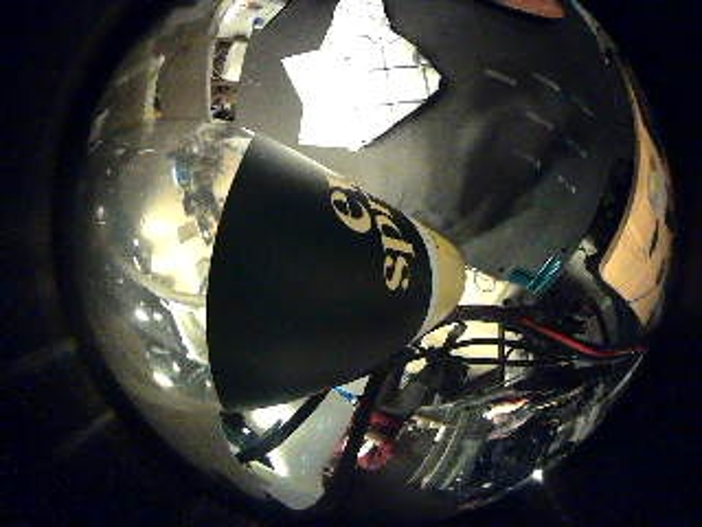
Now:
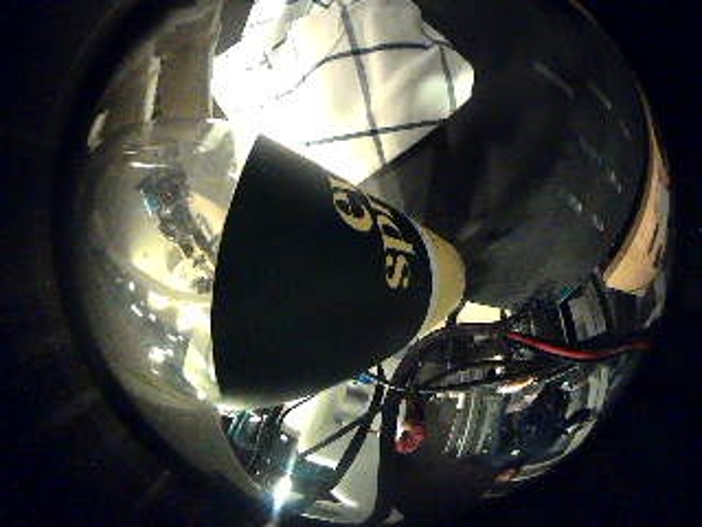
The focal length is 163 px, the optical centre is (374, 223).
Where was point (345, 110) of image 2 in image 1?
[378, 93]
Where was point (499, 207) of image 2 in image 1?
[469, 160]
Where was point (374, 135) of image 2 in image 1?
[390, 105]
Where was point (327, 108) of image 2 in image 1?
[370, 92]
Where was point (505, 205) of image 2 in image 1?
[474, 159]
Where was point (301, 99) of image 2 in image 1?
[357, 88]
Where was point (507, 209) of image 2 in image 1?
[476, 162]
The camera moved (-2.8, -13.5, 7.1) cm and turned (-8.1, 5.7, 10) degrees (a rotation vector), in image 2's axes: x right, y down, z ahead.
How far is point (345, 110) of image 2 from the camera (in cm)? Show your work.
Same point in image 1: (378, 93)
Lens distortion: too large to triangulate
Depth by eye: about 10.0 cm
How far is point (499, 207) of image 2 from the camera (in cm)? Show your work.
Same point in image 1: (469, 160)
Lens distortion: too large to triangulate
Depth by eye: about 14.8 cm
